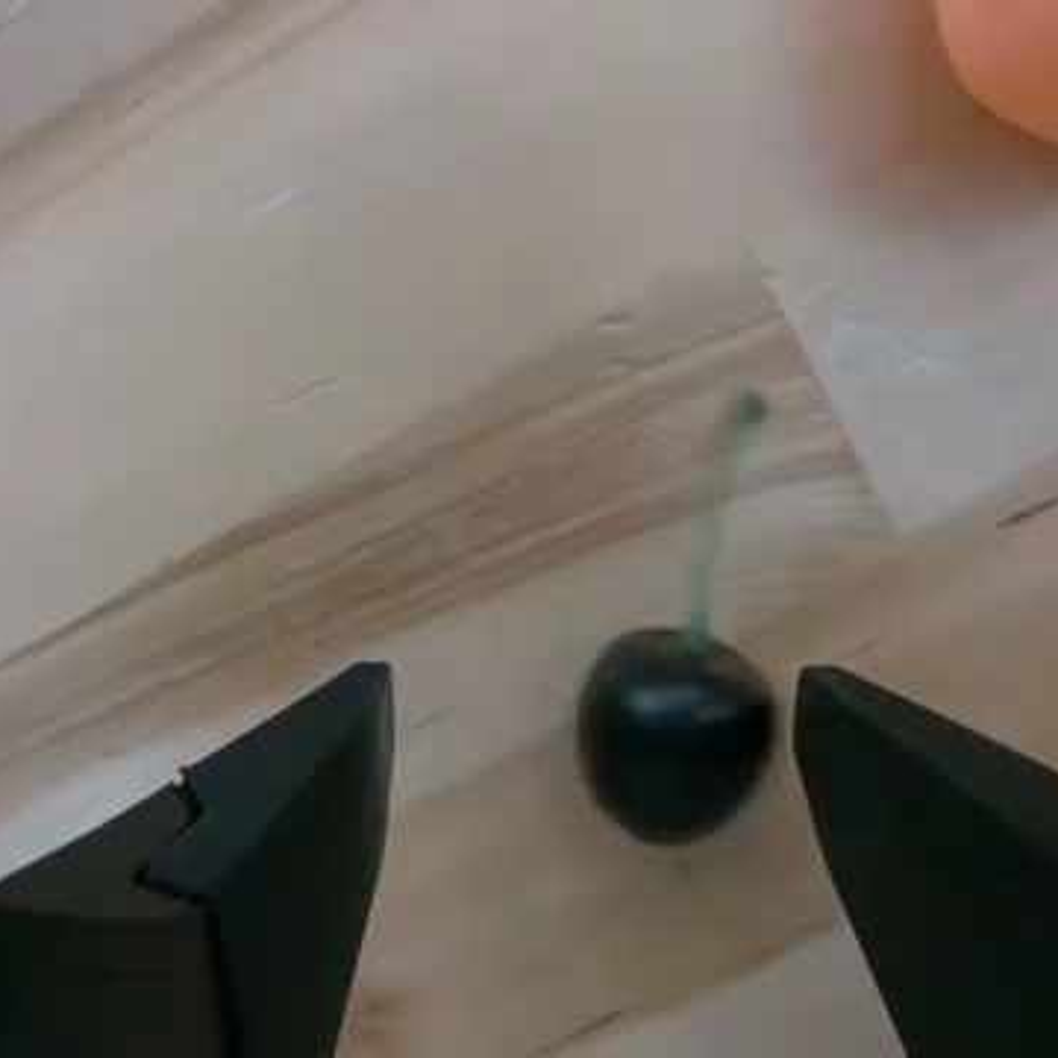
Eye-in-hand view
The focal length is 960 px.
the dark cherry aperture needed (inches): 1.1
